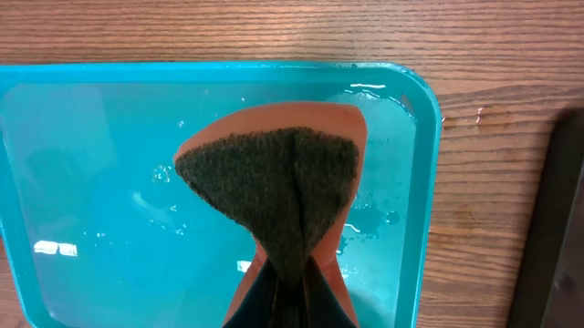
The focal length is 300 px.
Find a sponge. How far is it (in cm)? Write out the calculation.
Pixel: (272, 177)
Edge pixels: (237, 222), (327, 134)
Size in the image = √((327 - 237)² + (222 - 134)²) = 126 px
Real size ≈ 3.4 cm
Depth = focal length × real size / size in the image = 300 × 3.4 / 126 = 8.1 cm
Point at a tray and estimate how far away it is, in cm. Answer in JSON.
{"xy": [130, 259], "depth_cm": 30.2}
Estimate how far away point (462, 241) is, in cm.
25.3
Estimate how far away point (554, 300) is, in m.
0.21
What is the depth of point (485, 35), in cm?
21.4
